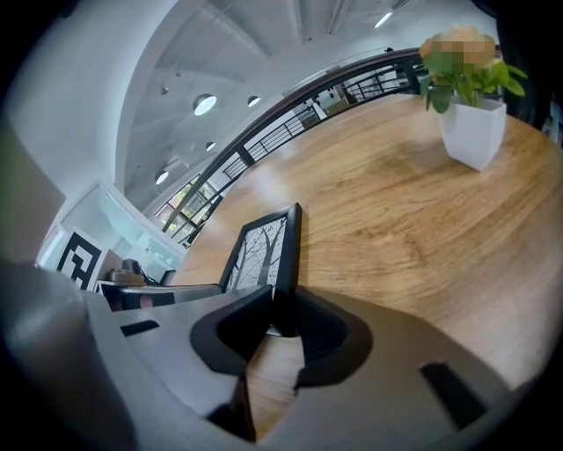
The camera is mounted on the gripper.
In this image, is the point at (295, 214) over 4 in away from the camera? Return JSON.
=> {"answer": true}
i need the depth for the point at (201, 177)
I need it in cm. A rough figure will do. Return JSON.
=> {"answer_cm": 107}
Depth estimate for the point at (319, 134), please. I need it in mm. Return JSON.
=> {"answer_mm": 439}
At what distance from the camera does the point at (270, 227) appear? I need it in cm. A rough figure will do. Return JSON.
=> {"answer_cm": 17}
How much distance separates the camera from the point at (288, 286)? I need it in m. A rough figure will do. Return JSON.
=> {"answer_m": 0.11}
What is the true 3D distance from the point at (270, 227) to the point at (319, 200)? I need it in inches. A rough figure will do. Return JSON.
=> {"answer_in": 3}
